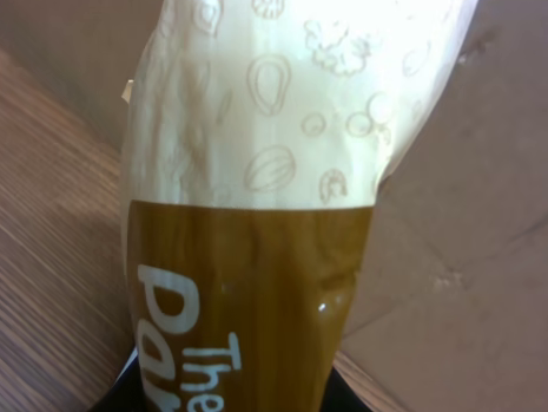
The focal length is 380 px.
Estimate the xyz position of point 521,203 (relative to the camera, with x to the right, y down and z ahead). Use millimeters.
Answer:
(139, -1, 229)

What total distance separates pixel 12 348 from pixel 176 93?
8.43 inches

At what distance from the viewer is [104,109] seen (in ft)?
1.09

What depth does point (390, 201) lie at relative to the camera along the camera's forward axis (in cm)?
26.0

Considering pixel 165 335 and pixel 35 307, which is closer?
pixel 165 335

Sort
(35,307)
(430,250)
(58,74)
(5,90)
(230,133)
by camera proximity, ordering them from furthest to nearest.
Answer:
1. (58,74)
2. (5,90)
3. (430,250)
4. (35,307)
5. (230,133)

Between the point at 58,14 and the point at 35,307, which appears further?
the point at 58,14

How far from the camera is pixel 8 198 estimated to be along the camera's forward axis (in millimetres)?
247

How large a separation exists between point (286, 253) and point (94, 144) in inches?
12.17

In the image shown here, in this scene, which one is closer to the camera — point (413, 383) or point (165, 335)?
point (165, 335)

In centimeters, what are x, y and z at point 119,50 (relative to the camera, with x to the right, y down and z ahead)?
(-12.5, -12.6, 29.6)

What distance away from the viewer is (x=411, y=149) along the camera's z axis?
23.9cm

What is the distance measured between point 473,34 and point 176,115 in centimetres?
19.5

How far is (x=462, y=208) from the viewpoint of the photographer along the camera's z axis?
0.24 meters

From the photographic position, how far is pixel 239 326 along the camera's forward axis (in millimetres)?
57

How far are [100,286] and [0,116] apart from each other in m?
0.16

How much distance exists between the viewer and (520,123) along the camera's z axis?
8.28 inches

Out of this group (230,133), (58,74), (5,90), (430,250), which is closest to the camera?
(230,133)

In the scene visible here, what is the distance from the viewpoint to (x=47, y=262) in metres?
0.24

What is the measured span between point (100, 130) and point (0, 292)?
0.555 ft

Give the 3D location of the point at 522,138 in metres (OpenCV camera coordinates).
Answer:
(0.130, -0.036, 0.213)

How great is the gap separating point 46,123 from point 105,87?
5.8 centimetres

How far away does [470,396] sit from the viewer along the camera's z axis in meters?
0.31
